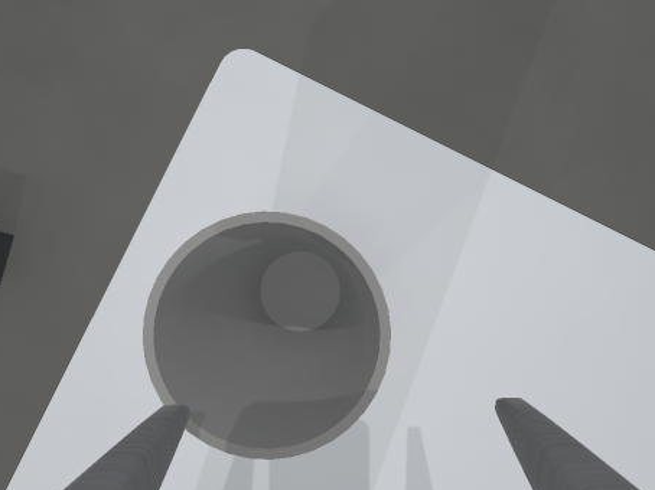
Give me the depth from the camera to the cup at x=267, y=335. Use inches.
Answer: 7.9 inches
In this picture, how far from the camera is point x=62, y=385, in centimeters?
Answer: 22.9 centimeters
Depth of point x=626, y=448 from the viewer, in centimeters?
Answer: 22.2 centimeters
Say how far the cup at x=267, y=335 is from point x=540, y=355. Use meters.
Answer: 0.147 meters
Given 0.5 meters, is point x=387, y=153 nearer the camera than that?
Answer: yep
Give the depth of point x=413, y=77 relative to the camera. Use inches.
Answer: 8.8 inches
